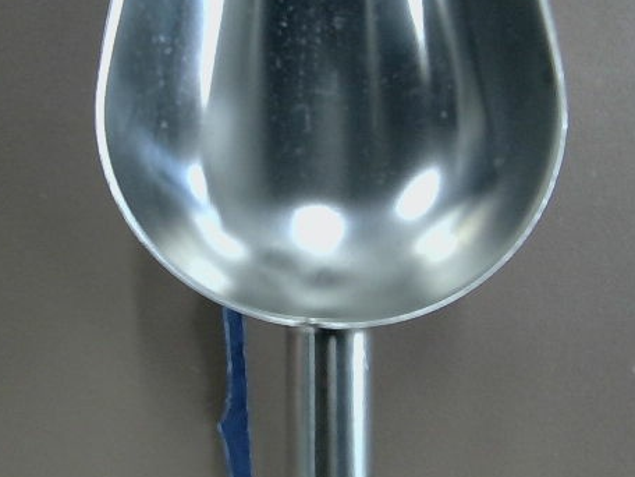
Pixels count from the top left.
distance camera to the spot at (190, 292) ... 19.6 centimeters.
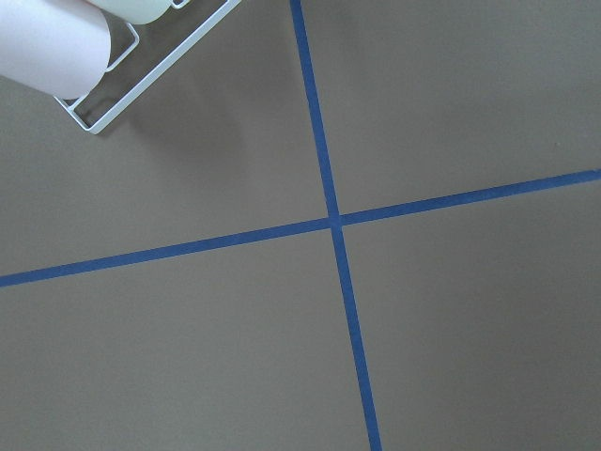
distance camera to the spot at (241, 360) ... 39.2 centimeters.
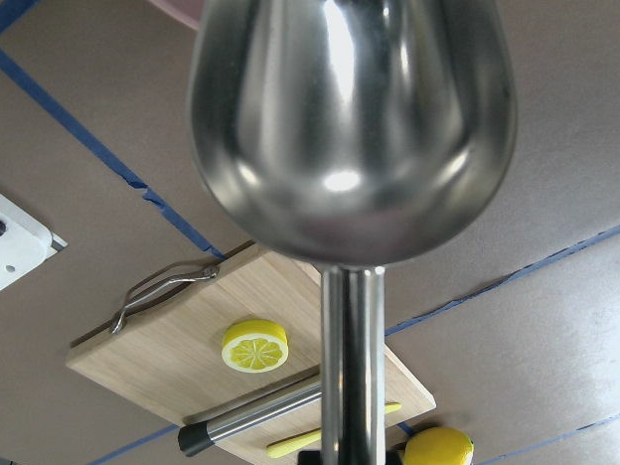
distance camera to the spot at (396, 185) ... 8.3 centimeters.
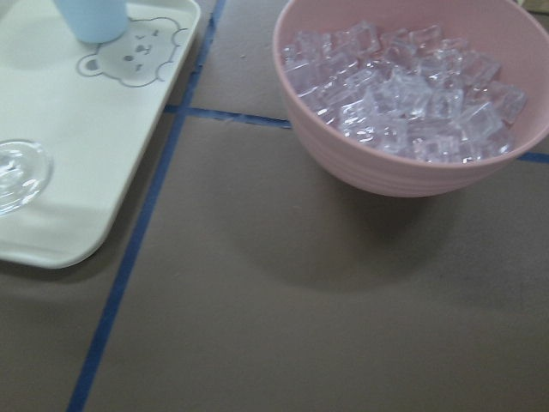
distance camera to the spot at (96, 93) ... 37.0 centimeters.
